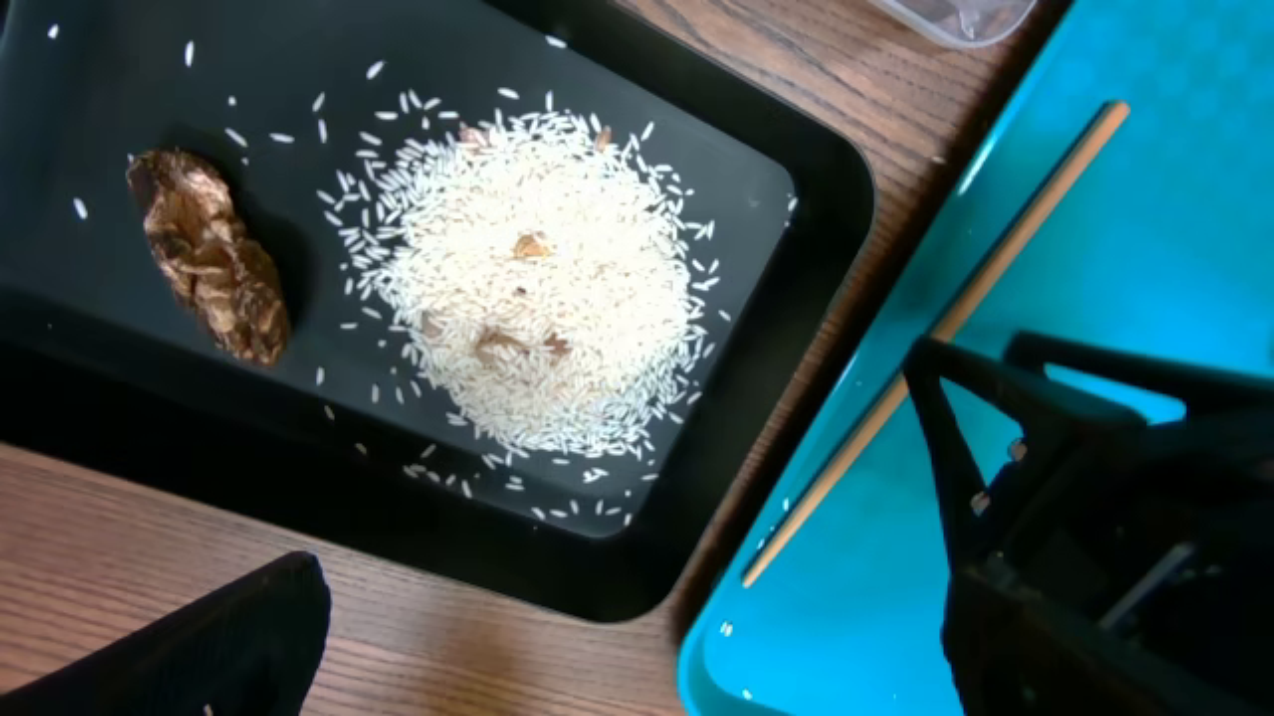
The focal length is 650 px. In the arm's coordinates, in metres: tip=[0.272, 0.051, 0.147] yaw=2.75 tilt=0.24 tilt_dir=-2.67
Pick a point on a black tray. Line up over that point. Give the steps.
Black tray: at (130, 400)
Where the gripper would land: (575, 343)
Error right in the image ≈ -0.151 m
Error up in the image ≈ -0.016 m
Image right, in the arm's axes = (cos(yaw), sin(yaw)) = (cos(2.75), sin(2.75)) = (-0.924, 0.382)
Image up, in the arm's axes = (-sin(yaw), cos(yaw)) = (-0.382, -0.924)
Move = error right × image right + error up × image up = -0.151 × (-0.924, 0.382) + (-0.016) × (-0.382, -0.924) = (0.146, -0.043) m
New position = tip + move = (0.272, 0.051) + (0.146, -0.043) = (0.418, 0.008) m
Distance to move = √(0.146² + (-0.043)²) = 0.152 m
Lined up before the move (within 0.02 m)? 0.152 ≥ 0.02, so no
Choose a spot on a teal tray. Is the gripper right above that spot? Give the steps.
Teal tray: at (1139, 277)
Where the gripper would land: (575, 343)
Error right in the image ≈ 0.235 m
Error up in the image ≈ 0.019 m
Image right, in the arm's axes = (cos(yaw), sin(yaw)) = (cos(2.75), sin(2.75)) = (-0.924, 0.382)
Image up, in the arm's axes = (-sin(yaw), cos(yaw)) = (-0.382, -0.924)
Move = error right × image right + error up × image up = 0.235 × (-0.924, 0.382) + 0.019 × (-0.382, -0.924) = (-0.224, 0.072) m
New position = tip + move = (0.272, 0.051) + (-0.224, 0.072) = (0.048, 0.123) m
Distance to move = √((-0.224)² + 0.072²) = 0.235 m
Lined up (within 0.02 m)? 0.235 ≥ 0.02, so no
